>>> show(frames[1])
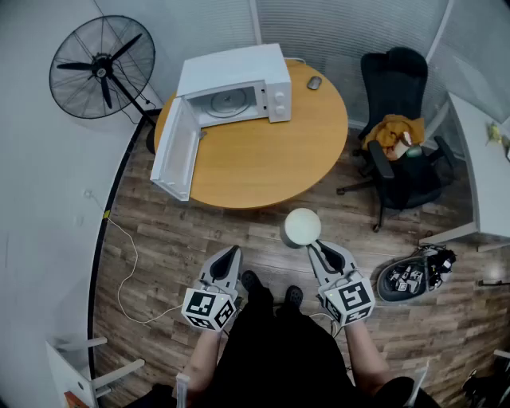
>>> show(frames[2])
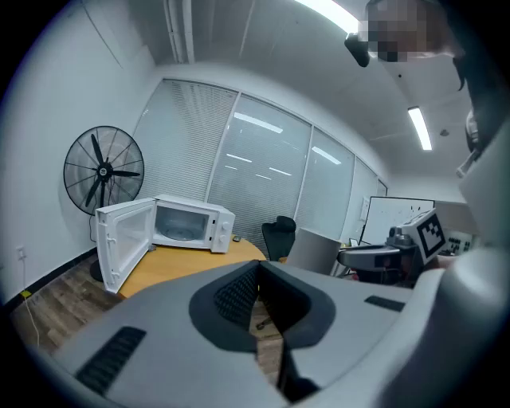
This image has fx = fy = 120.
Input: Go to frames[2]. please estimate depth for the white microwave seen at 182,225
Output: about 2.5 ft
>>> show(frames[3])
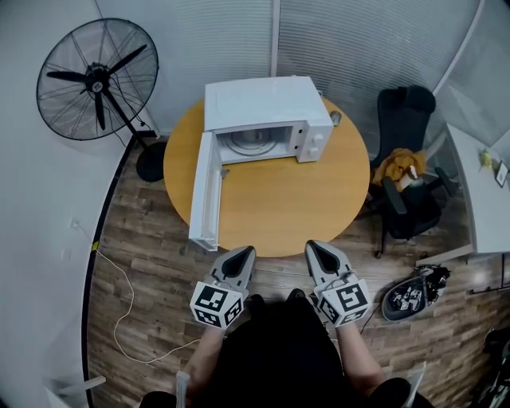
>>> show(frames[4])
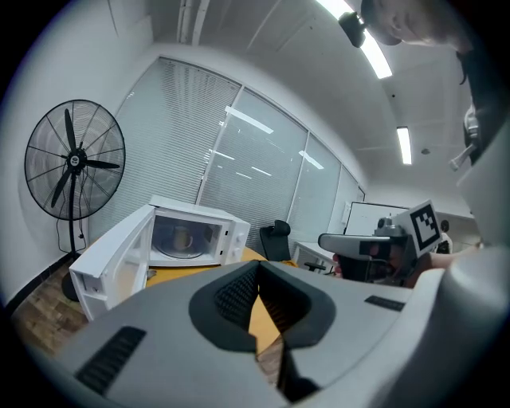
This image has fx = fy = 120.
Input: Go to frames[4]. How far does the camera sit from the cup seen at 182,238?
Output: about 1.6 ft
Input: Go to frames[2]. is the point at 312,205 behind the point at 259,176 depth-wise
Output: yes
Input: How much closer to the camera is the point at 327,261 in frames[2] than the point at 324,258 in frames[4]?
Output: 3.4 ft
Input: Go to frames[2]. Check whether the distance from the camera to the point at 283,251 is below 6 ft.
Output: yes
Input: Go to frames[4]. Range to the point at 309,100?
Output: about 5.2 ft
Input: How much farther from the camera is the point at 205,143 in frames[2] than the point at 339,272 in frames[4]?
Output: 3.2 ft
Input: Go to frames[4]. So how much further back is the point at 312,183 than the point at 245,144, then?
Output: about 1.7 ft
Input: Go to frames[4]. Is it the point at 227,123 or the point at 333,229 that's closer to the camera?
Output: the point at 227,123
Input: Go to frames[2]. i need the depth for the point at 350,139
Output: about 5.9 ft
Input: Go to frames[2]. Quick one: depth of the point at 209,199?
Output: about 4.0 ft
